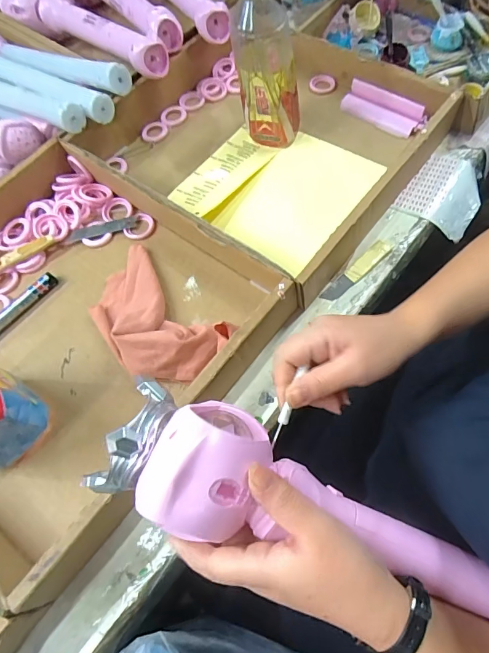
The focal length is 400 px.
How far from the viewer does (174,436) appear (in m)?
0.246

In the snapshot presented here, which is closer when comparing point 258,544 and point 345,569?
point 345,569

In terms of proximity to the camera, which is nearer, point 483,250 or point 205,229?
point 483,250

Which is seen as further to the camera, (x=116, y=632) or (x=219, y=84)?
(x=219, y=84)

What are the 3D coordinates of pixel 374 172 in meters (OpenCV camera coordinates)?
(0.195, -0.224, 0.560)

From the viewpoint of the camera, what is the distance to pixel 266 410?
1.304 feet

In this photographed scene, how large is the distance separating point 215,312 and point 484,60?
0.530 m

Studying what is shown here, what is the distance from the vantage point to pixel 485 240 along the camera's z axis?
0.355m

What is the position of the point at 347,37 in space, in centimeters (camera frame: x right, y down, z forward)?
(16.4, -44.1, 59.8)

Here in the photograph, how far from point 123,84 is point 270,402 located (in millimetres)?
443

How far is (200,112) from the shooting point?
23.64 inches

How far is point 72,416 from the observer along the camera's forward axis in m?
0.436

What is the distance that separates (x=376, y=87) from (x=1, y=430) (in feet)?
1.908

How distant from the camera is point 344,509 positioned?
0.859ft

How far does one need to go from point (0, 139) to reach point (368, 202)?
1.449ft

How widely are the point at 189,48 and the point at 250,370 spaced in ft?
1.575

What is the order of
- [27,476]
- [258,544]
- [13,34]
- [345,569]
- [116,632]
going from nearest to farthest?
[345,569], [258,544], [116,632], [27,476], [13,34]

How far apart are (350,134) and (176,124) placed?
25.0 cm

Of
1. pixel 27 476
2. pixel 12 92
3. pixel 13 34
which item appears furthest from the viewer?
pixel 13 34

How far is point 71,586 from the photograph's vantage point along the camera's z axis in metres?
0.369

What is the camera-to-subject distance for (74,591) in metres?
0.366

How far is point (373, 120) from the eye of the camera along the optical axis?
1.768 feet

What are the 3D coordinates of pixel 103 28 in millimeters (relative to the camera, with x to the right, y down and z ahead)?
(-178, -399, 586)
